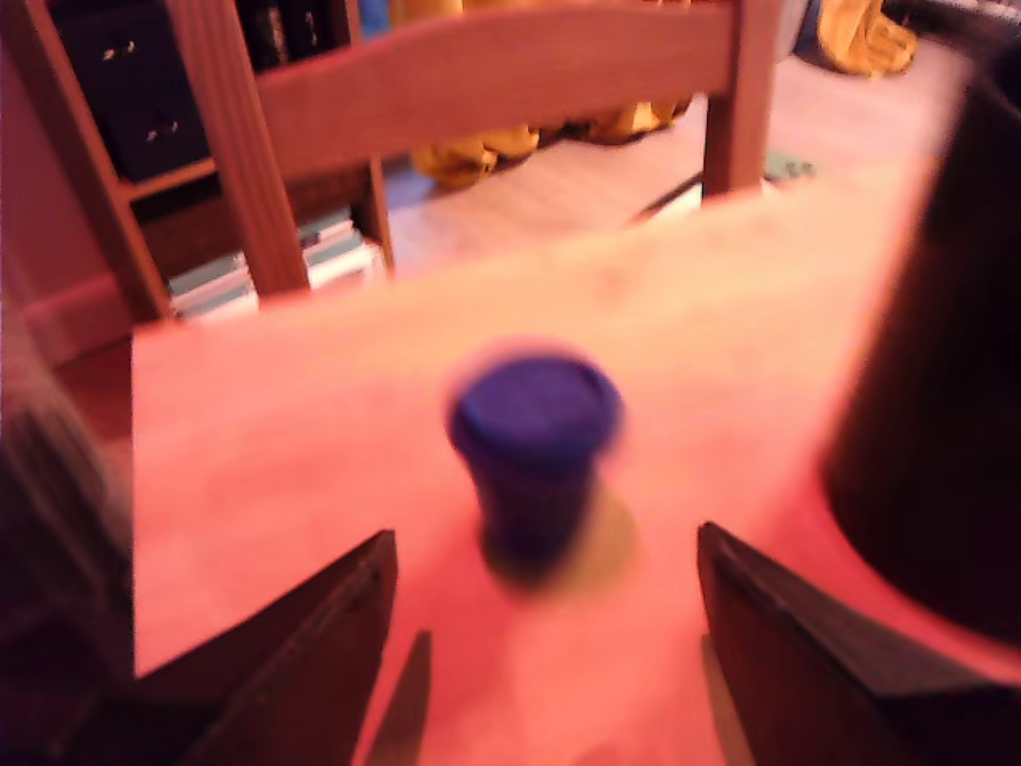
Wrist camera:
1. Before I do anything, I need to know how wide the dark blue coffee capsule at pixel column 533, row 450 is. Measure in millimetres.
30
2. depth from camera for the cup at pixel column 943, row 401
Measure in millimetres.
132
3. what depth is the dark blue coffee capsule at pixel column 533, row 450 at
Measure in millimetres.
134
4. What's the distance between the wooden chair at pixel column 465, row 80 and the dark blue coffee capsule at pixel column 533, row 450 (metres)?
0.306
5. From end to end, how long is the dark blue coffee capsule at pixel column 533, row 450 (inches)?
1.8
